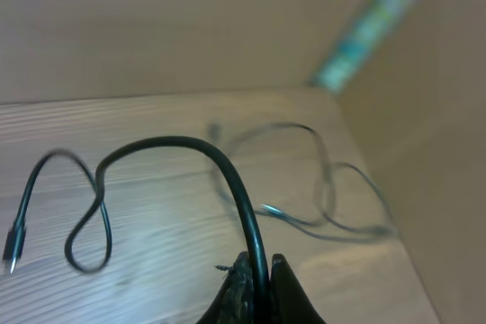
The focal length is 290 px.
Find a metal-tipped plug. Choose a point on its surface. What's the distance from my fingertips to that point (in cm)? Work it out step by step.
Where the fingertips would meet: pixel (267, 267), depth ≈ 9.5 cm
Metal-tipped plug: pixel (15, 237), depth ≈ 39.4 cm
Ahead = object depth - fingertip depth = 39.4 - 9.5 = 29.9 cm
Right of the fingertips ≈ -34.4 cm
Down from the fingertips ≈ 7.0 cm
Total distance = sqrt(ahead^2 + right^2 + down^2) = sqrt(29.9^2 + (-34.4)^2 + 7.0^2) = 46.1 cm
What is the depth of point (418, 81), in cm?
52.0
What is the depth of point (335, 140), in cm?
65.3
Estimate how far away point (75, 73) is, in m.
0.449
